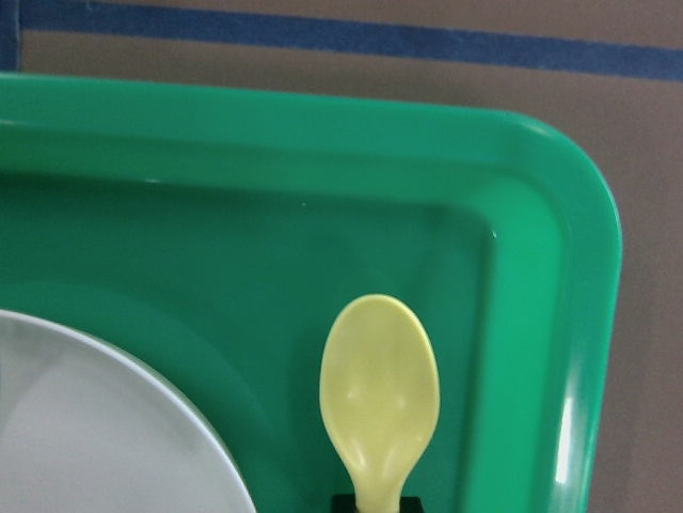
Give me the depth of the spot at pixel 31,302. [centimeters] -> 16.1 cm
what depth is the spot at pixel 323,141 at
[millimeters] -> 122 mm
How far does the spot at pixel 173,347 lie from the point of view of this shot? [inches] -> 6.4 in
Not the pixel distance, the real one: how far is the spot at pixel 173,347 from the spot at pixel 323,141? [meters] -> 0.086 m
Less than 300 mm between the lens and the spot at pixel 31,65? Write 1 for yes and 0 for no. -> 1
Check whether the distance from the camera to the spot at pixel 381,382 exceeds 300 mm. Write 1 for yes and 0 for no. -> 0
